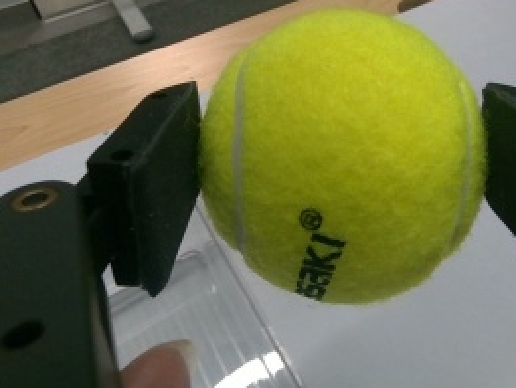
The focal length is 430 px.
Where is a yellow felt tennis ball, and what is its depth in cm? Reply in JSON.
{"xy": [343, 159], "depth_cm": 8.3}
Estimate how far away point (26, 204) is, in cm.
7.4
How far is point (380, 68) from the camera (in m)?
0.09
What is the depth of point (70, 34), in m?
1.46
